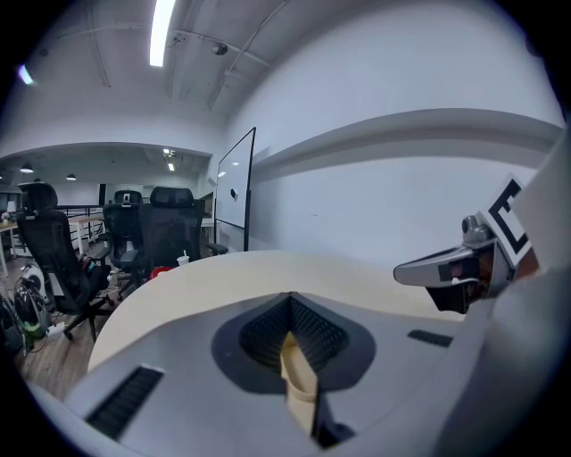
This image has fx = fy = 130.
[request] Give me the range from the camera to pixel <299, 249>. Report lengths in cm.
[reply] It's roughly 108.3 cm from the lens.
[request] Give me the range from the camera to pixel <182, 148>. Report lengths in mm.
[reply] Roughly 2034 mm from the viewpoint.
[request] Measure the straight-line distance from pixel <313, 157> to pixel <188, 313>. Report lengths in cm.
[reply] ~112.6 cm
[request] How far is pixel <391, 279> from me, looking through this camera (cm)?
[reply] 46.2 cm, roughly.
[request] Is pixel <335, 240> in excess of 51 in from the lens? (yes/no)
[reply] no
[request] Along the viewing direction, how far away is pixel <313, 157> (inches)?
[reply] Depth: 37.8 in.
